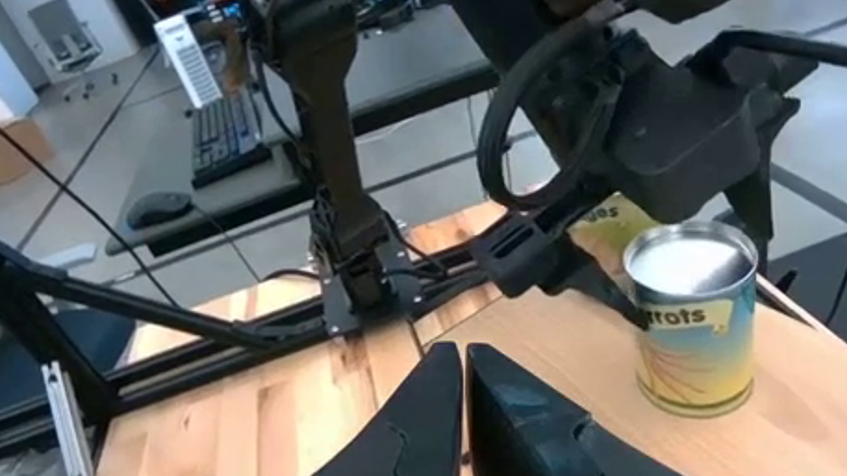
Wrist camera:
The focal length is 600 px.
Where's the can at (688,258) relative to the claw, left or right?

Right.

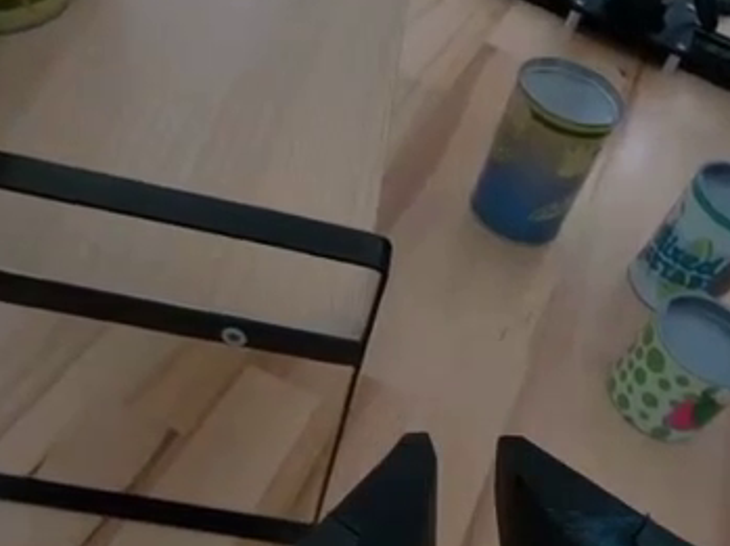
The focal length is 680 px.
Where's the silver-topped can at (728,220) relative to the claw, left or right?

Right.

